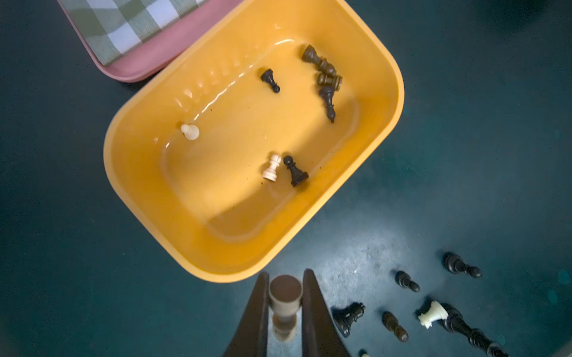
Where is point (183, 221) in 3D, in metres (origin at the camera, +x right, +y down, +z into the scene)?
(-0.096, 0.042, 0.191)

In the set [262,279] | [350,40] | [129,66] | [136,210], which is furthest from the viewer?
[129,66]

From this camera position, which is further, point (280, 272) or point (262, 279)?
point (280, 272)

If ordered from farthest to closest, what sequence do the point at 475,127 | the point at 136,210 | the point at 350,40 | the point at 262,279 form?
1. the point at 475,127
2. the point at 350,40
3. the point at 136,210
4. the point at 262,279

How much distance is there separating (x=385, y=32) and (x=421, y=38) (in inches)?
1.89

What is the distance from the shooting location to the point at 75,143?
21.6 cm

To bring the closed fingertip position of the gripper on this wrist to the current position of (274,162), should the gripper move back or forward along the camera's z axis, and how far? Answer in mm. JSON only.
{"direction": "forward", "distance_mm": 122}

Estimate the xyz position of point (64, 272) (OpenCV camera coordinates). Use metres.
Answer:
(-0.229, 0.097, 0.209)

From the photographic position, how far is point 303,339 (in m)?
0.08

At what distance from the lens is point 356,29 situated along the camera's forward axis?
0.18 metres

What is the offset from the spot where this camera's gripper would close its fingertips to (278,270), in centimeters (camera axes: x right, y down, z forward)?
(-0.5, 5.0, 12.9)

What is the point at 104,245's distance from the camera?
0.698ft

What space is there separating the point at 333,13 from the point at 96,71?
0.850ft

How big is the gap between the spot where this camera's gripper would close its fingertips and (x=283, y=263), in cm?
13.7

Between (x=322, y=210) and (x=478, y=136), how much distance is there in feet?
0.71

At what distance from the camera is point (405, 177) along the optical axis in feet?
0.79

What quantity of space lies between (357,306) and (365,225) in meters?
0.09

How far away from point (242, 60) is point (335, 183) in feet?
0.52

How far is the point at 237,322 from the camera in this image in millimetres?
218

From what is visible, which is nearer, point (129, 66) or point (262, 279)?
point (262, 279)

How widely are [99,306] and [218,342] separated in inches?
5.09

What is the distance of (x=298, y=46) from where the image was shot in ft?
0.78

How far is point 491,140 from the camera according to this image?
0.25 m

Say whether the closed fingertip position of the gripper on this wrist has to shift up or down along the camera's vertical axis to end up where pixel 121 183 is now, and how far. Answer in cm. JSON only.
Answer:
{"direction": "up", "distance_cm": 4.4}

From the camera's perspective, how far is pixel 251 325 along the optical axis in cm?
6.4

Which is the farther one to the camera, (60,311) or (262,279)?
(60,311)

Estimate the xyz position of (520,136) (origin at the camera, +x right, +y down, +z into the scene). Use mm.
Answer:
(301, -44, 254)
